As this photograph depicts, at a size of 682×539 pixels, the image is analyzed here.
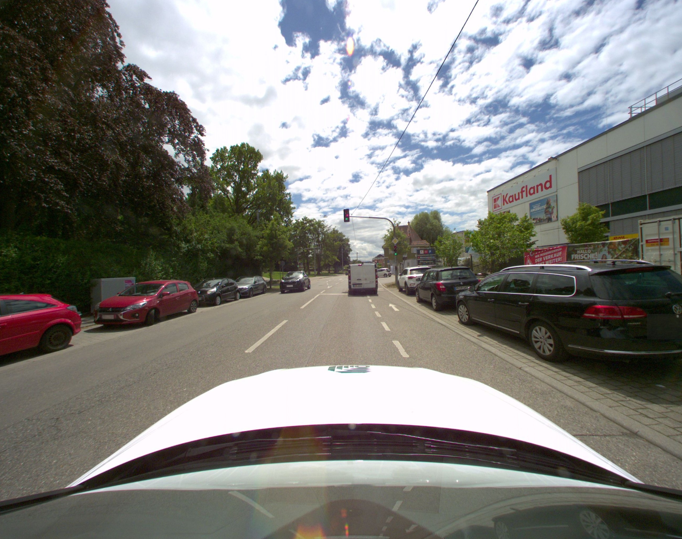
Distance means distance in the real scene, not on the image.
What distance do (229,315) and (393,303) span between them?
6.66m

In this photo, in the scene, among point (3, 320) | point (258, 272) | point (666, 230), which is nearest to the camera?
point (3, 320)

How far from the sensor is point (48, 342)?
6.03 m

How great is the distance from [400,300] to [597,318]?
935 cm

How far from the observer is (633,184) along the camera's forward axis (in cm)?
1828

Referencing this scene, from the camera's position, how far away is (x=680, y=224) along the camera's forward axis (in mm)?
9150

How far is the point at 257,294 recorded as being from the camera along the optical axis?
64.1 ft

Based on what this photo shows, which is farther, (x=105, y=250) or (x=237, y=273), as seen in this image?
(x=237, y=273)

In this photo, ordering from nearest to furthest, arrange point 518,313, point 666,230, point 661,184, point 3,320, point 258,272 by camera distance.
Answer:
1. point 518,313
2. point 3,320
3. point 666,230
4. point 661,184
5. point 258,272

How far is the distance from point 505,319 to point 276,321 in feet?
19.5

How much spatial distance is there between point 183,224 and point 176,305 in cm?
1266

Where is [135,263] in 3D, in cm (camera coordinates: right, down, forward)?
(-1098, -31, 1393)

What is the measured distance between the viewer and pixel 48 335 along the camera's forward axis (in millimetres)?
6021

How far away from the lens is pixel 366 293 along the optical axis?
16.9m

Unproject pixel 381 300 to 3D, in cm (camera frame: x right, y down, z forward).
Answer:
(199, 151, 1260)

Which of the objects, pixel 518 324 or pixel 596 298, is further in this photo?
pixel 518 324

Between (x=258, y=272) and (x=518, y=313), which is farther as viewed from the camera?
(x=258, y=272)

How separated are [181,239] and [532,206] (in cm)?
3393

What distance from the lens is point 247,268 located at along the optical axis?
90.0ft

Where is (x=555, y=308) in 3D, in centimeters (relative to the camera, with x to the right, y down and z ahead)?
(313, 56, 367)

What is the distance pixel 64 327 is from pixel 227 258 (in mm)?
18791

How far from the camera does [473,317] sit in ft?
20.4

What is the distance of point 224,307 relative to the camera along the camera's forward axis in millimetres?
12836
